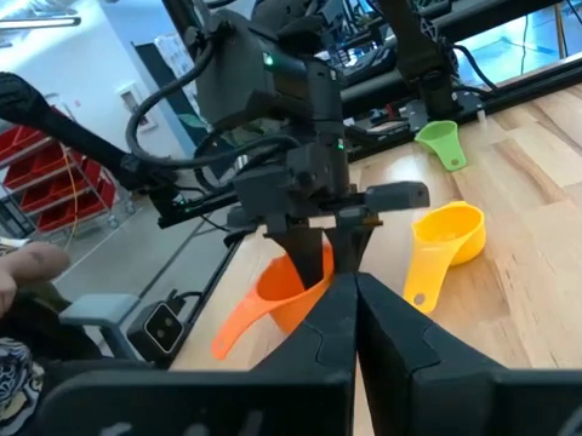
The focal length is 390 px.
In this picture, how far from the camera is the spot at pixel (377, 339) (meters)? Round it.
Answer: 0.08 m.
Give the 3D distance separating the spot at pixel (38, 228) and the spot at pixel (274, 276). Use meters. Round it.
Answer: 5.68 m.
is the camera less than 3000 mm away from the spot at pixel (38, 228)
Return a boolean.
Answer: False
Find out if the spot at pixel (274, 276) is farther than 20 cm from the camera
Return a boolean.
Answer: True
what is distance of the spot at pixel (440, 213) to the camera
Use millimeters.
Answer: 385 mm.
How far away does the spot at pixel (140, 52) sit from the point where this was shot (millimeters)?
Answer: 4723 mm.
